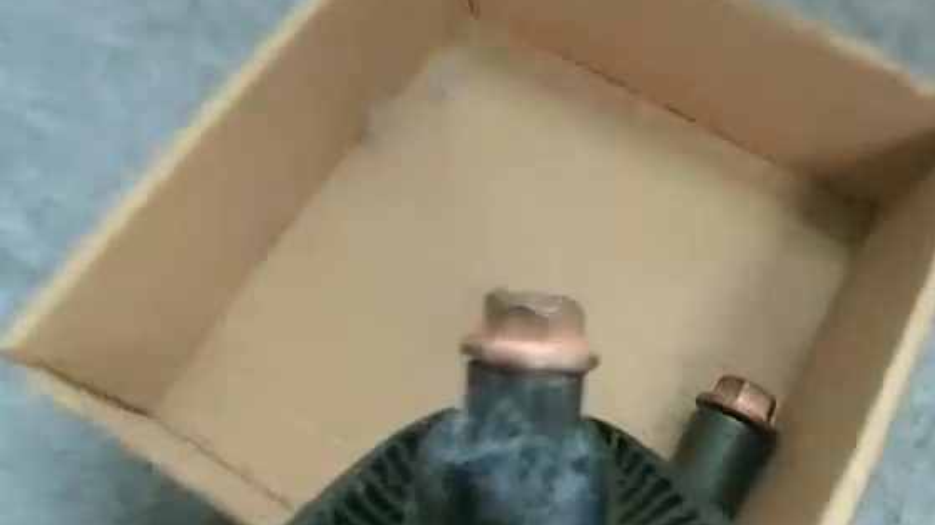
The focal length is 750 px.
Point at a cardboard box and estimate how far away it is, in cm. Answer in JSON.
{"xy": [504, 99], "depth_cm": 23.2}
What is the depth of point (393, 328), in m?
0.20
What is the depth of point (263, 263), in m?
0.20
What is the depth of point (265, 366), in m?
0.20
